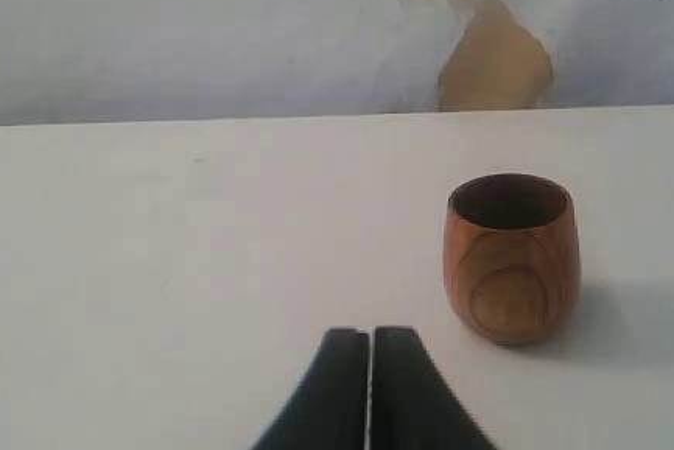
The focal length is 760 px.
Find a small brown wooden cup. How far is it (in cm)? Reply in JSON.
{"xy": [509, 248], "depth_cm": 38.8}
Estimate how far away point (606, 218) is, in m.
0.537
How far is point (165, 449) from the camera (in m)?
0.375
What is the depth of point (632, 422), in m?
0.366
